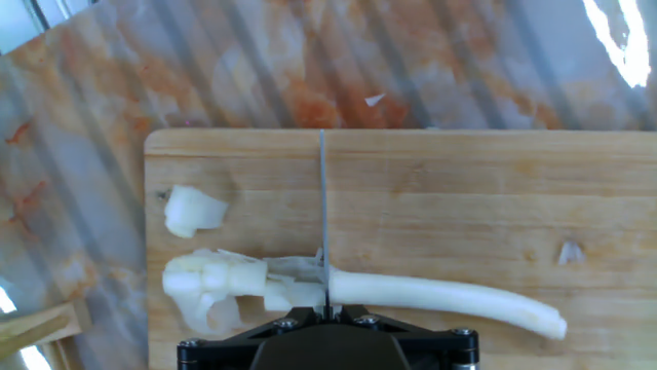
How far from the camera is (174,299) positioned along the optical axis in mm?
286

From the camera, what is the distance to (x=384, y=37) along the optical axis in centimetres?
29.9

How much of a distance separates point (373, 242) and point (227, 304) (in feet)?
0.326

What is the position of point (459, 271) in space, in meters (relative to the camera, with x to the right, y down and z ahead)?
(0.078, 0.050, 0.286)

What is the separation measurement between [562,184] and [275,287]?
0.180 meters

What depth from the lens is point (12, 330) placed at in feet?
1.042

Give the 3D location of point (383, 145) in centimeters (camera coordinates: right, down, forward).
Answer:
(3.1, -2.8, 28.6)

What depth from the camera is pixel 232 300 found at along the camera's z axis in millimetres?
291

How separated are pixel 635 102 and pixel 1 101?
421mm

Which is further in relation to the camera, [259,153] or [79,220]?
[79,220]

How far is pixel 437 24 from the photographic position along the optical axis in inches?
11.62

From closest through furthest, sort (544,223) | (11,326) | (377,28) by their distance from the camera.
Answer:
(544,223)
(377,28)
(11,326)

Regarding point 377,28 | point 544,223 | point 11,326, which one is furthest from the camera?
point 11,326

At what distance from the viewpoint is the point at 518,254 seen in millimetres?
281

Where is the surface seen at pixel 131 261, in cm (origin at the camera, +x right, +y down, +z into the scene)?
(-14.0, 4.9, 32.4)

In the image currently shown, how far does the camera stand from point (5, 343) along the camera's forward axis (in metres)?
0.266

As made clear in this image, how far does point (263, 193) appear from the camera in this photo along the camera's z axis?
29.5cm

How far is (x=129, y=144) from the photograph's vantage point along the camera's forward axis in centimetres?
31.8

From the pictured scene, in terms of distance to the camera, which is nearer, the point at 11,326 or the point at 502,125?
the point at 502,125

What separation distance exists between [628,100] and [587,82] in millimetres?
27

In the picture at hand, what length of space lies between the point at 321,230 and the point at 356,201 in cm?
2.9

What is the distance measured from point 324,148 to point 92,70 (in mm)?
170
